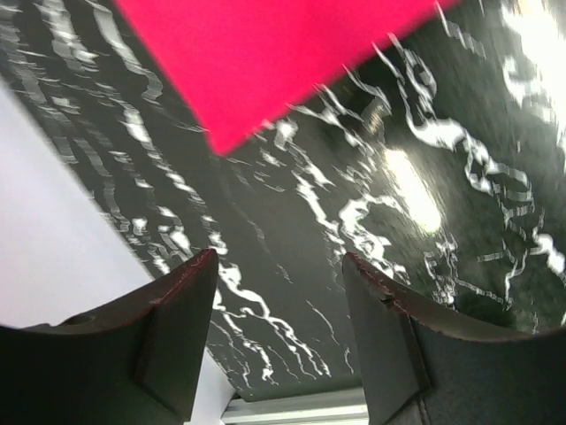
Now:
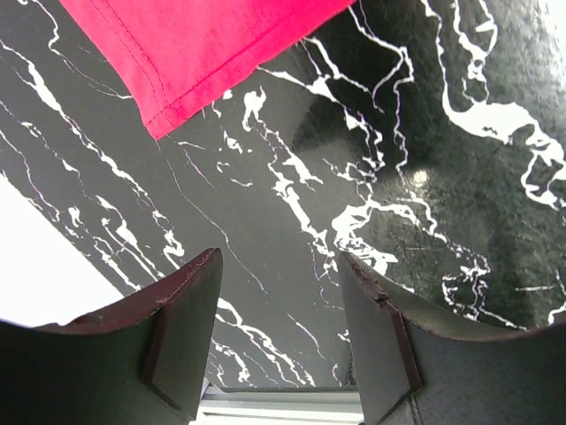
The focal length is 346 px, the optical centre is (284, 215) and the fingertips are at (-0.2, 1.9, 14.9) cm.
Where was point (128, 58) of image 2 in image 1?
[205, 104]
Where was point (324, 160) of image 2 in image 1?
[335, 168]
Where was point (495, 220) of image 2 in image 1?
[454, 205]
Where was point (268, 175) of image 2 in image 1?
[295, 182]
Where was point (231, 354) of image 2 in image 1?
[257, 349]
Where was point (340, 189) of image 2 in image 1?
[347, 189]
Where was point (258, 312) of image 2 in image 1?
[283, 302]
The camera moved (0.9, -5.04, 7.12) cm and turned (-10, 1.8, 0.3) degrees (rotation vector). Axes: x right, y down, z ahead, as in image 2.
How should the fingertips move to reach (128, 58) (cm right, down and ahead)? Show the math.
Match in image 1: (205, 104)
Lens distortion: small
With the camera's turn undone = (205, 104) rotated by (10, -1.8, -0.3) degrees = (186, 32)
Disparity in x = 186 - 128 = 58 px
Pixels from centre = 186 - 284 = -98 px
Depth = (focal length · move right - pixels from centre · move ahead) / disparity = (346 · 0.9 - (-98) · 7.12) / 58 = (311.4 - (-697.76)) / 58 = 1009.16 / 58 = 17.4 cm
Right of the camera = (x - centre x) · depth / focal length = (128 - 284) · 17.4 / 346 = -7.8 cm
Down from the camera = (y - centre y) · depth / focal length = (58 - 215) · 17.4 / 346 = -7.9 cm
Offset = (right, down, depth) - fingertips = (-7.8, -7.9, 17.4) - (-0.2, 1.9, 14.9) = (-7.6, -9.8, 2.5) cm
If I closed now, would that point be between the fingertips? no
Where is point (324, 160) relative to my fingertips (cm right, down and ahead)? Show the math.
Match in image 1: (335, 168)
Lens distortion: small
With the camera's turn undone = (335, 168) rotated by (10, -1.8, -0.3) degrees = (325, 104)
Disparity in y = 104 - 160 = -56 px
Pixels from centre = 104 - 215 = -111 px
Depth = (focal length · move down - pixels from centre · move ahead) / disparity = (346 · (-5.04) - (-111) · 7.12) / (-56) = (-1743.84 - (-790.32)) / (-56) = -953.52 / (-56) = 17.0 cm
Right of the camera = (x - centre x) · depth / focal length = (324 - 284) · 17.0 / 346 = 2.0 cm
Down from the camera = (y - centre y) · depth / focal length = (160 - 215) · 17.0 / 346 = -2.7 cm
Offset = (right, down, depth) - fingertips = (2.0, -2.7, 17.0) - (-0.2, 1.9, 14.9) = (2.2, -4.6, 2.1) cm
If I closed now, would that point be between the fingertips? no
